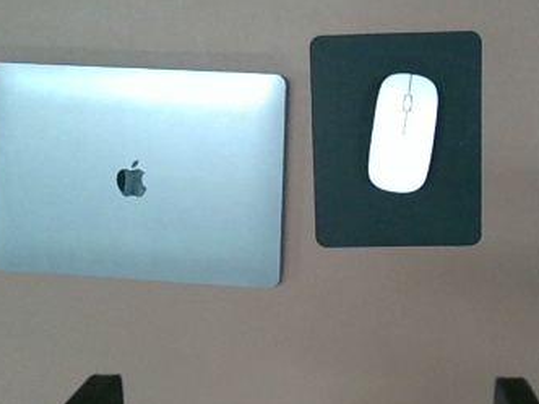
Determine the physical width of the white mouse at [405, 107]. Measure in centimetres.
5.9 centimetres

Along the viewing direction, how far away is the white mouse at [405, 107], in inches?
23.1 inches

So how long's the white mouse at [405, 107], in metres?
0.113 metres

